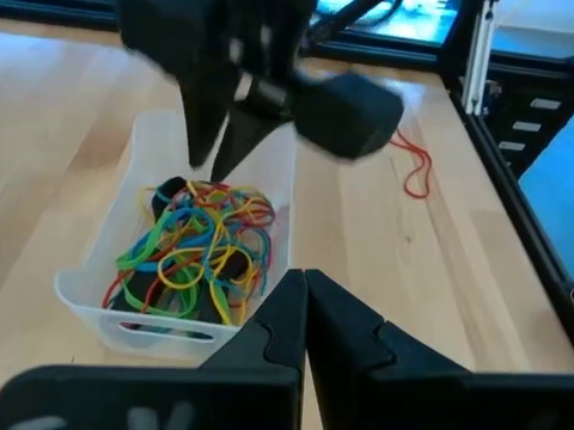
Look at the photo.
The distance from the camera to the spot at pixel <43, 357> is 0.256m.
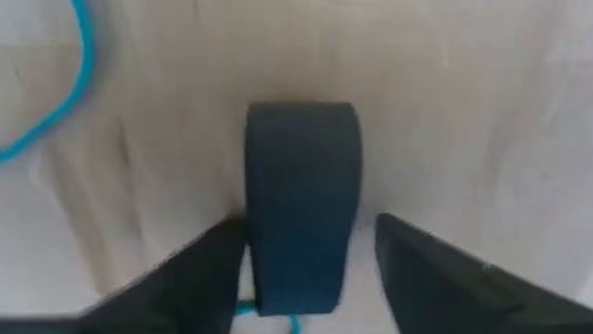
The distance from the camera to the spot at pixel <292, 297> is 0.086m.
